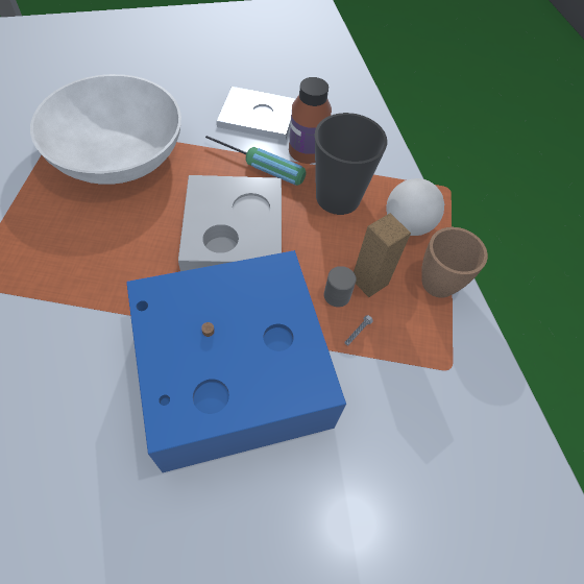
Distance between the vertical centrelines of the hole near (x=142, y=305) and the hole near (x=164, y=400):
0.082 metres
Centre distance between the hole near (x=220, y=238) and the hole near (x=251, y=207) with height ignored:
0.049 metres
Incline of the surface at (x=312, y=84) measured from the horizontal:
0 degrees
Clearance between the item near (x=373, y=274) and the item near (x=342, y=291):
0.011 metres
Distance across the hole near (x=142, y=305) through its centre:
0.009 metres
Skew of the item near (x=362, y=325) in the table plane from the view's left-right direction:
49 degrees
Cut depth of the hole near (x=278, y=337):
0.006 metres
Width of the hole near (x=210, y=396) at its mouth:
0.026 metres
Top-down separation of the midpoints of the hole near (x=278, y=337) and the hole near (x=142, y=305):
0.112 metres
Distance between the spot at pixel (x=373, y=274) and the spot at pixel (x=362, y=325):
0.049 metres
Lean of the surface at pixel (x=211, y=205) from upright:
90 degrees
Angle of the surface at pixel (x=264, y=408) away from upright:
90 degrees
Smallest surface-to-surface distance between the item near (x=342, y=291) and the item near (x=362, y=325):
0.022 metres
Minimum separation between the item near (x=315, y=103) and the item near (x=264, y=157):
0.018 metres
